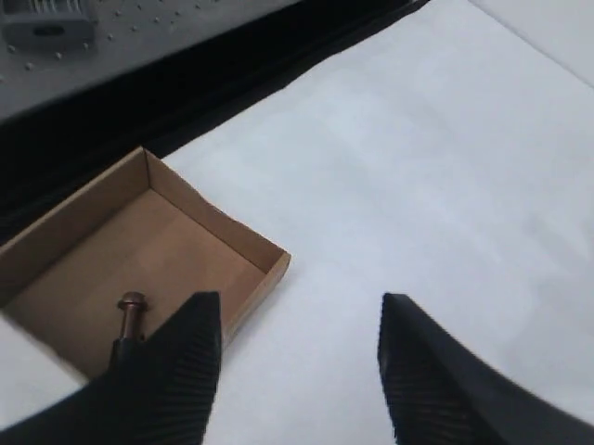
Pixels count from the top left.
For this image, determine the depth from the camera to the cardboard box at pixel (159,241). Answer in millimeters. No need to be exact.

382

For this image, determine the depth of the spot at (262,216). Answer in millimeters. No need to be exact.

419

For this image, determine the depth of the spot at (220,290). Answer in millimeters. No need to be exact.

371

